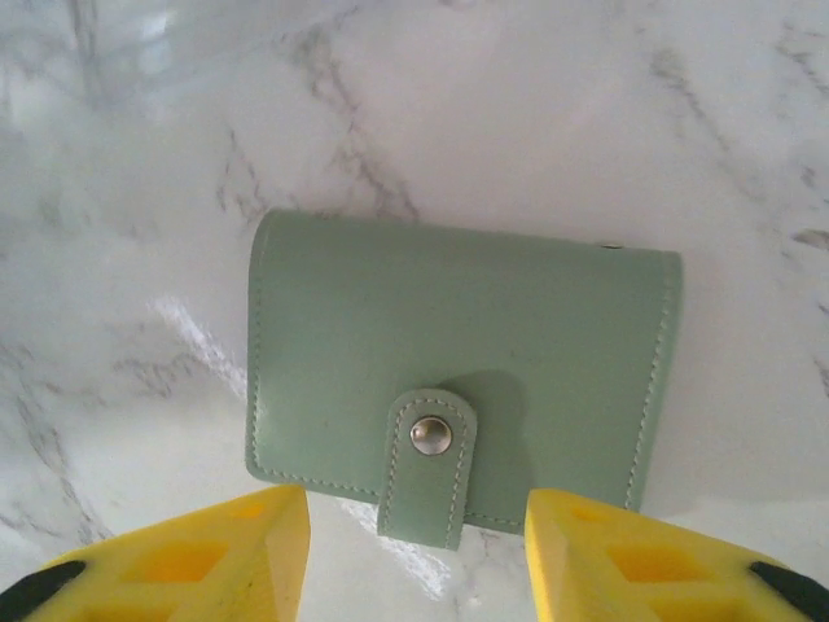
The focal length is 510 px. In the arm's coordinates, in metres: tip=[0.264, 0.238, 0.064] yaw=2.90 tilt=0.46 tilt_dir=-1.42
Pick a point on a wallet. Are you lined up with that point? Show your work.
Wallet: at (442, 372)
Spot straight below the gripper: (441, 462)
Error right in the image ≈ 0.000 m
Error up in the image ≈ 0.022 m
Image right, in the arm's axes = (cos(yaw), sin(yaw)) = (cos(2.90), sin(2.90)) = (-0.971, 0.239)
Image up, in the arm's axes = (-sin(yaw), cos(yaw)) = (-0.239, -0.971)
Move = error right · image right + error up · image up = 0.000 · (-0.971, 0.239) + 0.022 · (-0.239, -0.971) = (-0.005, -0.021) m
New position = tip + move = (0.264, 0.238) + (-0.005, -0.021) = (0.259, 0.217) m
Distance to move = √((-0.005)² + (-0.021)²) = 0.022 m
Lined up (within 0.02 m)? 0.022 ≥ 0.02, so no
